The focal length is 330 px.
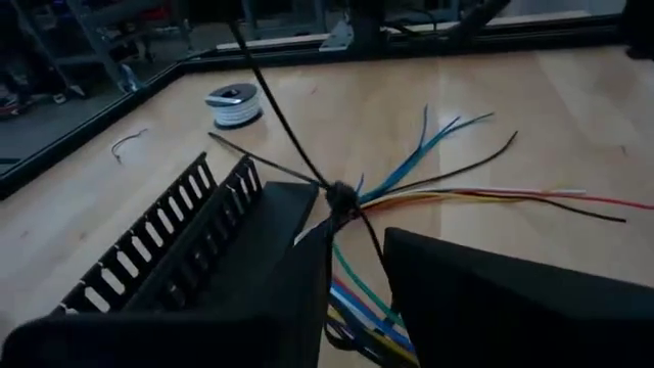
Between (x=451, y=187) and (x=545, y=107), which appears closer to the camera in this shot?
(x=451, y=187)

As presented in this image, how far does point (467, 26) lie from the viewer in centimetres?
47.4

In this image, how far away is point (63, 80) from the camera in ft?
10.22

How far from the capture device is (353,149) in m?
0.34

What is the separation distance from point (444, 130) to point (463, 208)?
4.59 inches

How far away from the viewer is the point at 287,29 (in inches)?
115.77

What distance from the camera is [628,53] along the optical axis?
412mm

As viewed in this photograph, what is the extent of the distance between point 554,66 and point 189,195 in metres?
0.46

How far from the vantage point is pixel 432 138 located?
13.13 inches

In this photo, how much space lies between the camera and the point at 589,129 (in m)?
0.31

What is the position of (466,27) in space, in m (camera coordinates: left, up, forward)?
(-0.199, 0.231, 0.475)

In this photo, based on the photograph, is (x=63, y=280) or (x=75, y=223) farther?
(x=75, y=223)

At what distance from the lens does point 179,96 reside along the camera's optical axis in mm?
540

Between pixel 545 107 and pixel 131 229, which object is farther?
pixel 545 107

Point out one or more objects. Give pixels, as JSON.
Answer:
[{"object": "slotted channel", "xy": [175, 240]}, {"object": "cables", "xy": [405, 187]}]

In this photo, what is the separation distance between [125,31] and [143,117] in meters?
3.73

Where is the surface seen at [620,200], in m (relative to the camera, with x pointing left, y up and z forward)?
(-0.210, -0.010, 0.236)

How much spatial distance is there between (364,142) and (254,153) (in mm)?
120
